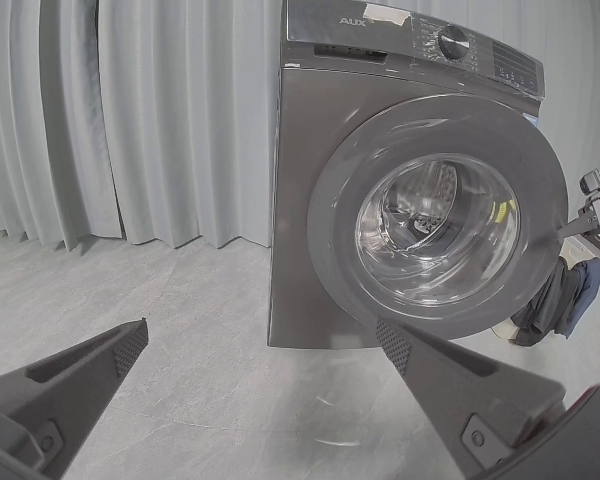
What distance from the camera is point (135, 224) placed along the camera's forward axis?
950 mm

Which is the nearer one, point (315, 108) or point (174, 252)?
point (315, 108)

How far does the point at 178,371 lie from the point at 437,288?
0.688 m

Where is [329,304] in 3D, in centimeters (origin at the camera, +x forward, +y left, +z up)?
(59.7, -7.3, -15.4)

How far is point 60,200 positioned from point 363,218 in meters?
1.104

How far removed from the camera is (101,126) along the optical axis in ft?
2.308

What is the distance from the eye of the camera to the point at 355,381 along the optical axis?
25.54 inches

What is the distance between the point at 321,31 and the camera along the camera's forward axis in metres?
0.289

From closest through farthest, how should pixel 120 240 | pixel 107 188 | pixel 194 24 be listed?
pixel 194 24 → pixel 107 188 → pixel 120 240

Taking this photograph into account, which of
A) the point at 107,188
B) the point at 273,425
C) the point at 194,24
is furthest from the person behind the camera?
the point at 107,188

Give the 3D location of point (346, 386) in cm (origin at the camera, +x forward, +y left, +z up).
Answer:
(63.5, -13.4, -39.7)

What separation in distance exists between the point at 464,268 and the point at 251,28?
96.8cm

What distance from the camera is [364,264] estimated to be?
1.713 ft

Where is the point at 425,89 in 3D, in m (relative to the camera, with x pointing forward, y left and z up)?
(0.353, -0.223, 0.243)

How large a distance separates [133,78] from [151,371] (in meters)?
1.016

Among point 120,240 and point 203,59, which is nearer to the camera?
point 203,59

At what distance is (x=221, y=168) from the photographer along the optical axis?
2.967 ft

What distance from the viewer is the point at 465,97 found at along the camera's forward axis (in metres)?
0.335

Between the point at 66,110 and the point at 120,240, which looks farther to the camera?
the point at 120,240

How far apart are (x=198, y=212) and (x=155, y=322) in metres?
0.525

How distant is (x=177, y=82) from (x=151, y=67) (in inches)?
4.50

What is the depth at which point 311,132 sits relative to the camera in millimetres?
384

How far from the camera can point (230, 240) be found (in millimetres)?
1154
